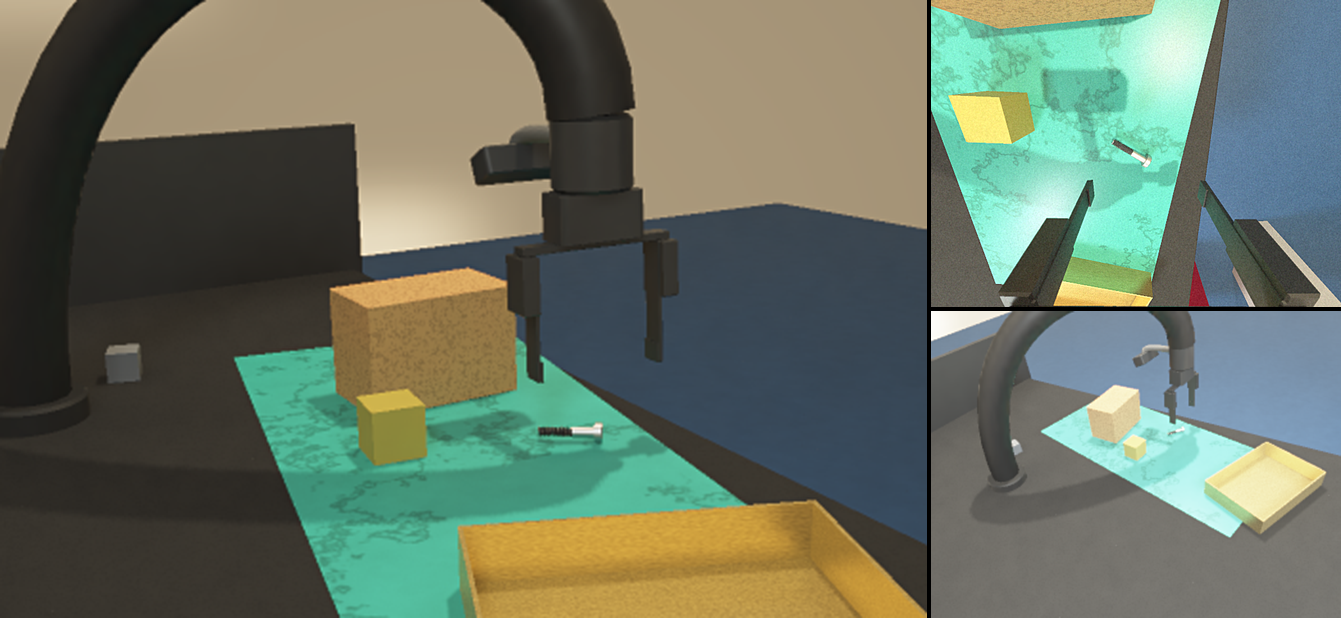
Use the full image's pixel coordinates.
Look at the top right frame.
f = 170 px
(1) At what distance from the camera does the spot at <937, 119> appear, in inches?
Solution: 7.4 in
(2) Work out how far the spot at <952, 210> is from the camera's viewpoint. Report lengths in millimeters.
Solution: 241 mm
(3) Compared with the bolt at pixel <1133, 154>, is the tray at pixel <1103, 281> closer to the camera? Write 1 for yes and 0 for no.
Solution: 0
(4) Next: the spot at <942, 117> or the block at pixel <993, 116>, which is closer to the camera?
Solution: the block at pixel <993, 116>
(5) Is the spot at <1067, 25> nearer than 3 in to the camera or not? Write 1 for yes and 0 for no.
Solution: 0
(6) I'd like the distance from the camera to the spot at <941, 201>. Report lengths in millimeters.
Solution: 234 mm
